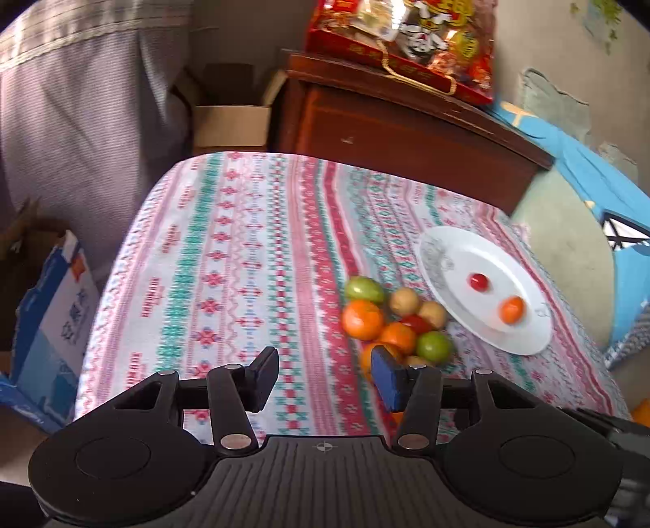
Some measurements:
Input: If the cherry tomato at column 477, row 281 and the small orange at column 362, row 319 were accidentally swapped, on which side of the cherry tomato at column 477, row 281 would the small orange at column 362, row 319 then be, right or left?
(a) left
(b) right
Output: b
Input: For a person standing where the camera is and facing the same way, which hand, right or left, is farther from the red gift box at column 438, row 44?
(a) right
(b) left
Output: b
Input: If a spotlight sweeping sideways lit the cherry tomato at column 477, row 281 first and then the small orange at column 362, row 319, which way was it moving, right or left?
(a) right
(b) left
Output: b
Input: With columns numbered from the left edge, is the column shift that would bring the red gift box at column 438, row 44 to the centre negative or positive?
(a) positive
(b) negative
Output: b
